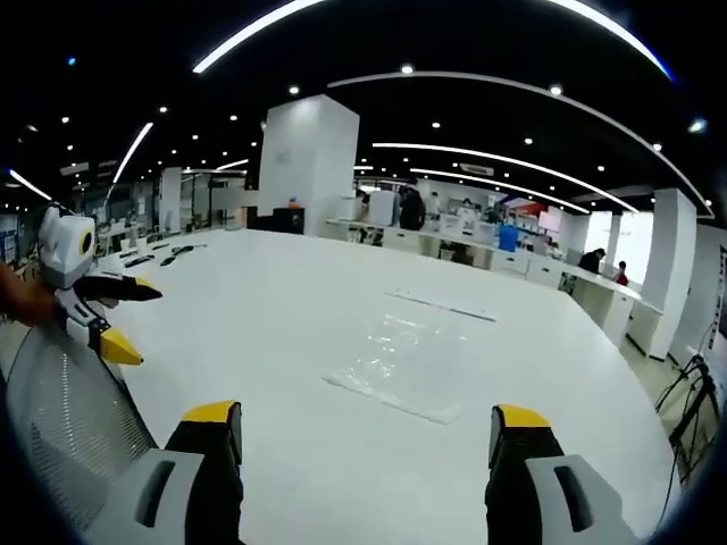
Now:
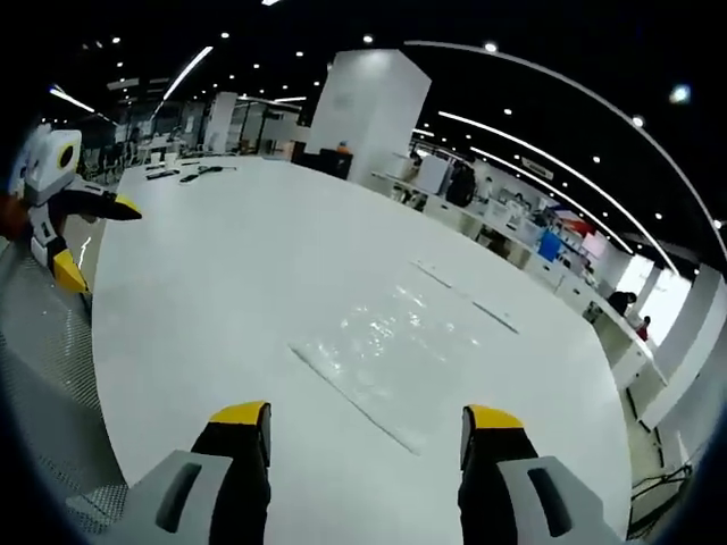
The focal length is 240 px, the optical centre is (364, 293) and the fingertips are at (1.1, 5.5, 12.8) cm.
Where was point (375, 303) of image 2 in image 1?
[373, 332]
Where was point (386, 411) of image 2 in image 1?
[418, 403]
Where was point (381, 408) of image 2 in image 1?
[413, 402]
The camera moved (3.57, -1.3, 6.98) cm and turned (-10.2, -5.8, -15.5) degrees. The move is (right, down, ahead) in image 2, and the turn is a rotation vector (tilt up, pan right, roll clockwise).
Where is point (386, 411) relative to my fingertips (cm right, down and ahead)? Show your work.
In image 1: (418, 403)
Lens distortion: small
Without the rotation = (418, 403) rotated by (10.2, 5.8, 15.5) degrees = (415, 370)
Disparity in y = 370 - 411 = -41 px
Pixels from centre = 370 - 293 = 77 px
Depth = (focal length * move down - pixels from centre * move ahead) / disparity = (240 * (-1.3) - 77 * 6.98) / (-41) = (-312 - 537.46) / (-41) = -849.46 / (-41) = 20.7 cm
Right of the camera ≈ 2.1 cm
Down from the camera ≈ 11.2 cm
From the fingertips = (right, down, depth) - fingertips = (2.1, 11.2, 20.7) - (1.1, 5.5, 12.8) = (1.0, 5.7, 7.9) cm
Would closing now pinch that exact spot? no
